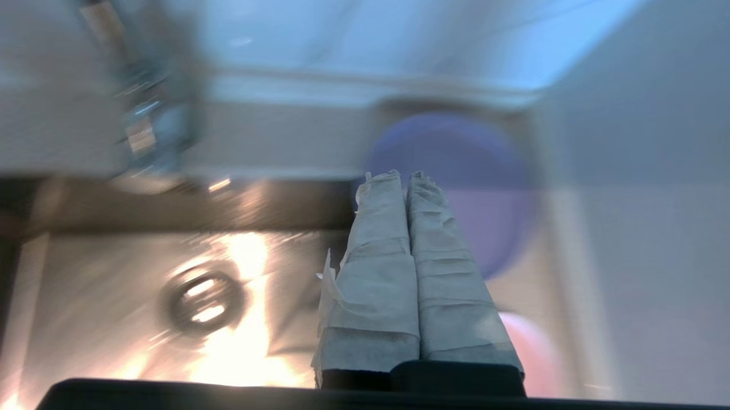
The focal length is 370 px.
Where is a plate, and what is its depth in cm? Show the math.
Pixel: (456, 171)
Opposite edges: (403, 120), (527, 236)
Size in pixels = sqrt((527 - 403)**2 + (236 - 120)**2) = 170 px
Real size ~ 20.1 cm
Distance from the camera = focal length * real size / size in pixels = 370 * 20.1 / 170 = 43.7 cm
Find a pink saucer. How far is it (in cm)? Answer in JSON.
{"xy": [530, 353], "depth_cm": 38.7}
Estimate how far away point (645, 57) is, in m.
0.344
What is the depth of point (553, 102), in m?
0.449
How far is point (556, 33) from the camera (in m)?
0.374
